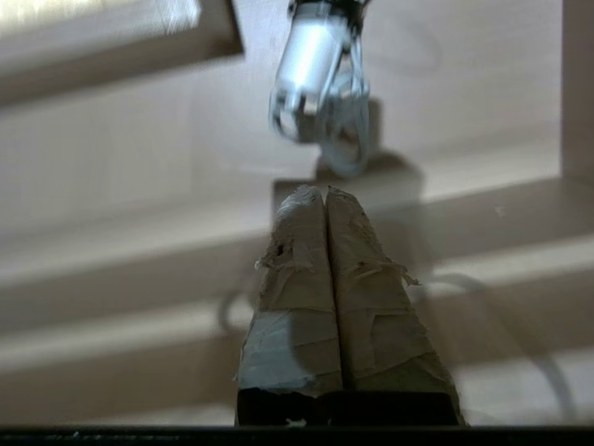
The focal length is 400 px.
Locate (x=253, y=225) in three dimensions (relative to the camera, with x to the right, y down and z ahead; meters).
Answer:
(-0.038, 0.002, 0.339)

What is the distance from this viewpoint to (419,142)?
1.055 ft

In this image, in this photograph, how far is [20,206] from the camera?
0.326 meters

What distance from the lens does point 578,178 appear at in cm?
32.2

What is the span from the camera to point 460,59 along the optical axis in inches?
11.88

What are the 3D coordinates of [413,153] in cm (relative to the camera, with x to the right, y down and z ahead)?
(9.4, -5.6, 32.4)

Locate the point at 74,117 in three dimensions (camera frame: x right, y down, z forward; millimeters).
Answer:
(-172, -82, 303)

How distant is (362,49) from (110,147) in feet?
0.683

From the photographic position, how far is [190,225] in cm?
33.4

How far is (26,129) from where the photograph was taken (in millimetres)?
305

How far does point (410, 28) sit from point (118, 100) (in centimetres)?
22.4

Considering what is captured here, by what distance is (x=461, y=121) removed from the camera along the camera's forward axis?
1.046 feet

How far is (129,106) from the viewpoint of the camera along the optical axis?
30.1cm

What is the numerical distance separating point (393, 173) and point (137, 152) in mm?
207

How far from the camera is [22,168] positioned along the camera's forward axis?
0.316m

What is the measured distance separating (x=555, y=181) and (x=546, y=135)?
3.8 cm

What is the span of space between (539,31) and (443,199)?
0.141 meters

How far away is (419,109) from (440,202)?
0.260ft
